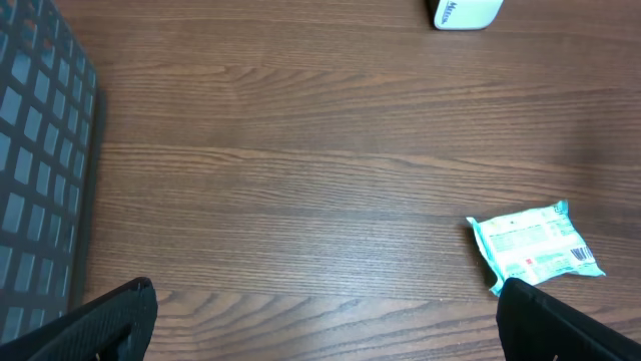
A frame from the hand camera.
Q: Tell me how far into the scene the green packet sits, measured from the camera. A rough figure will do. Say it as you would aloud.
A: Thirty-three centimetres.
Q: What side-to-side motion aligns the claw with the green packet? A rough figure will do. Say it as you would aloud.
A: Right: twenty-two centimetres.
